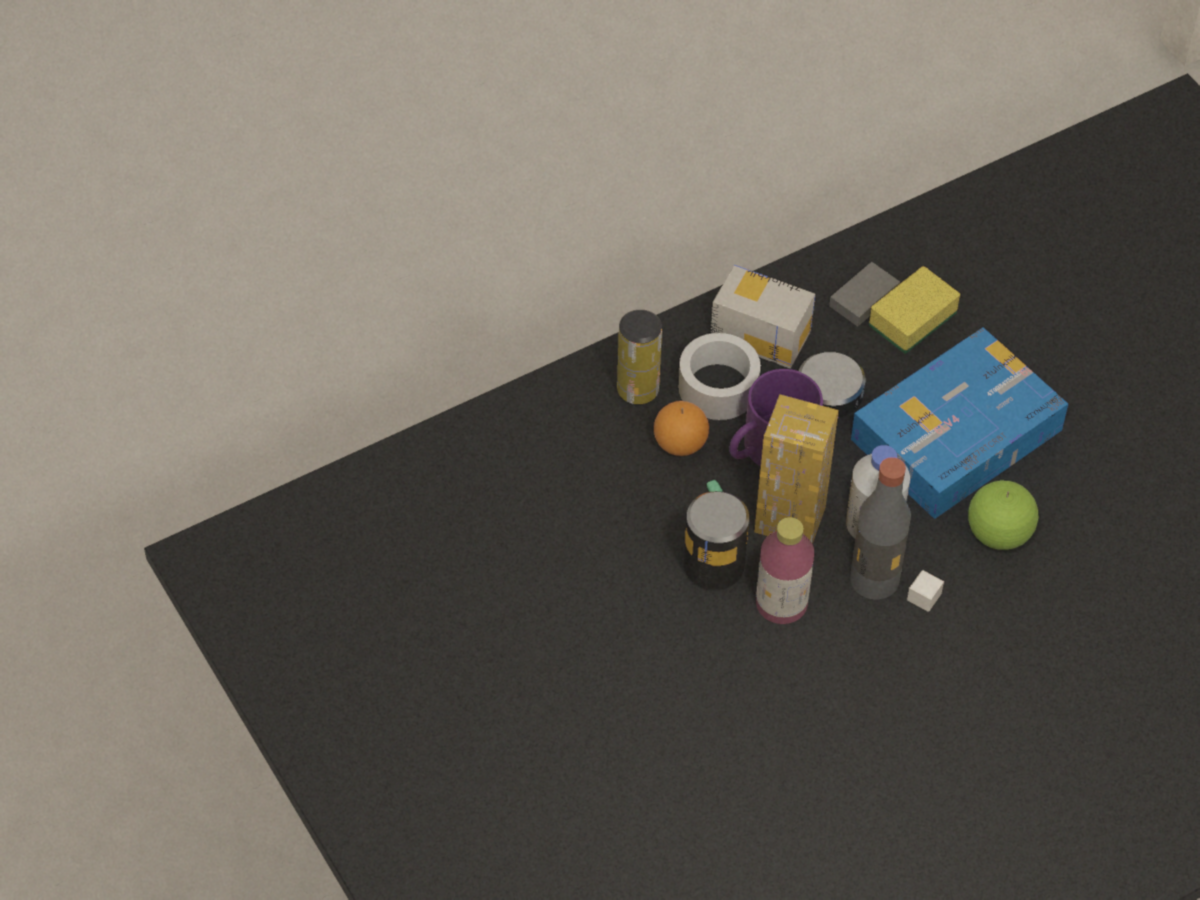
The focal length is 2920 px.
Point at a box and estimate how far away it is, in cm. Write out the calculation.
Position in the image: (795, 465)
Endpoints: (761, 464), (829, 473)
Size in pixels = sqrt((829 - 761)**2 + (473 - 464)**2) = 69 px
Physical size ~ 8.2 cm
Depth = focal length * physical size / size in pixels = 2920 * 8.2 / 69 = 347.0 cm
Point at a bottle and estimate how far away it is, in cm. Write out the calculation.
Position in the image: (785, 573)
Endpoints: (759, 567), (811, 574)
Size in pixels = sqrt((811 - 759)**2 + (574 - 567)**2) = 52 px
Physical size ~ 6.1 cm
Depth = focal length * physical size / size in pixels = 2920 * 6.1 / 52 = 342.5 cm
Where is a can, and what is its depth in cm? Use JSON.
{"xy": [639, 356], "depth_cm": 360.0}
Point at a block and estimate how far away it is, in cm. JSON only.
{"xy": [925, 590], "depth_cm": 349.2}
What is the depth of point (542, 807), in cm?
334.5
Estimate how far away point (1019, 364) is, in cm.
365.8
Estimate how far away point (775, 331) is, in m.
3.68
